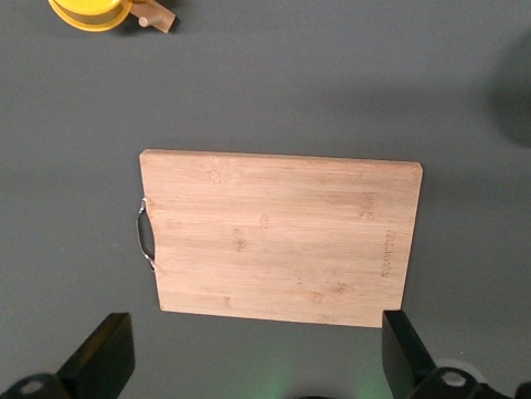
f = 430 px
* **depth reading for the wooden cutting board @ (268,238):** 21 in.
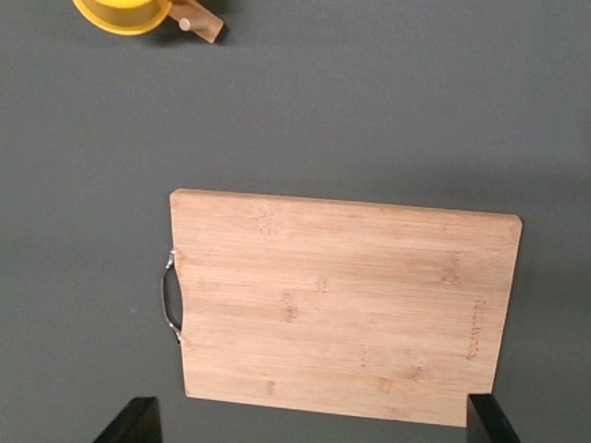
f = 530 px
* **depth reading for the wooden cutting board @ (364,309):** 20 in.
